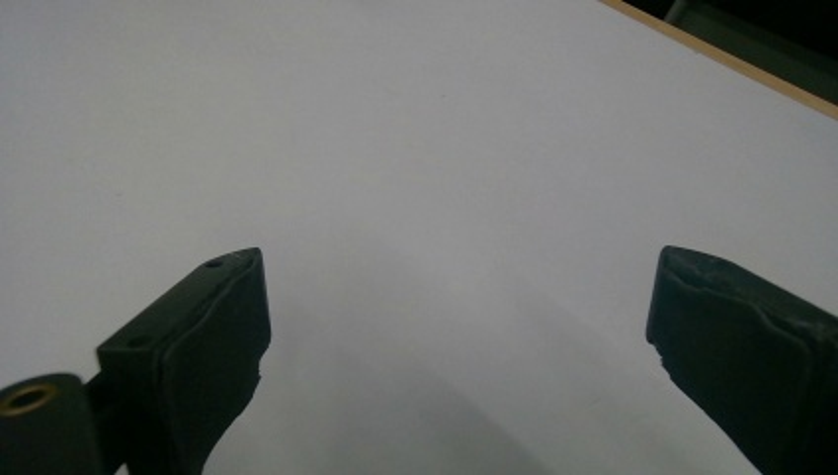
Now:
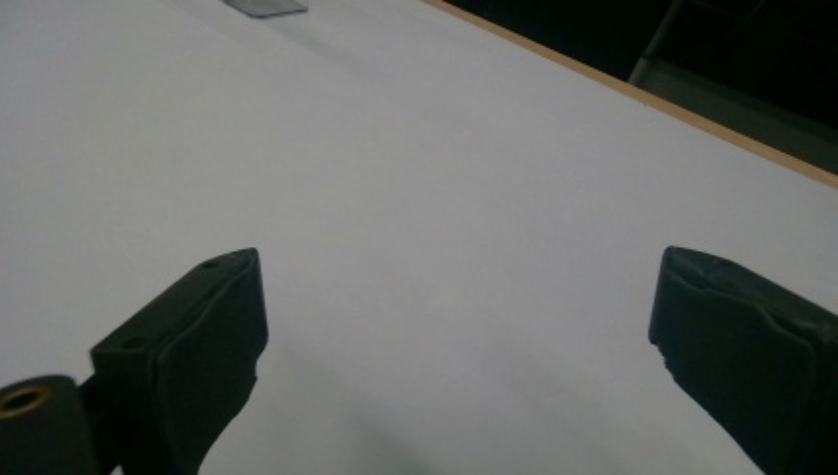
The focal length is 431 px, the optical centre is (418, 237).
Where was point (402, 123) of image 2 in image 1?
[420, 68]
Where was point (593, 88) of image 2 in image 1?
[639, 31]
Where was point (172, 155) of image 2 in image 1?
[152, 102]
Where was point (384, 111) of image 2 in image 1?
[400, 53]
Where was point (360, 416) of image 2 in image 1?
[368, 428]
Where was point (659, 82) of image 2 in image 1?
[696, 26]
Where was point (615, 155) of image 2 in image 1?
[663, 112]
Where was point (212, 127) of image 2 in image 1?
[200, 69]
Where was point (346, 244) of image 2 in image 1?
[354, 214]
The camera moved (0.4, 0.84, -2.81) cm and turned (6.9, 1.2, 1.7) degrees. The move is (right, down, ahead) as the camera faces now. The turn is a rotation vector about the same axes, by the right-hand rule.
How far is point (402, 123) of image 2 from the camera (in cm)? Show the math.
In image 1: (420, 68)
Lens distortion: small
Without the rotation = (420, 68) rotated by (-6.9, -1.2, -1.7) degrees = (407, 126)
Parallax in x = 407 - 402 = 5 px, too small to triangulate
Depth by eye ≈ 27.2 cm
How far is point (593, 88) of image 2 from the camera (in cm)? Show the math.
In image 1: (639, 31)
Lens distortion: small
Without the rotation = (639, 31) rotated by (-6.9, -1.2, -1.7) degrees = (612, 87)
Parallax in x = 612 - 593 = 19 px
Pixels from centre = 612 - 418 = 194 px
Depth = (focal length · move right - pixels from centre · move ahead) / parallax = (431 · 0.4 - 194 · (-2.81)) / 19 = (172.4 - (-545.14)) / 19 = 717.54 / 19 = 37.8 cm
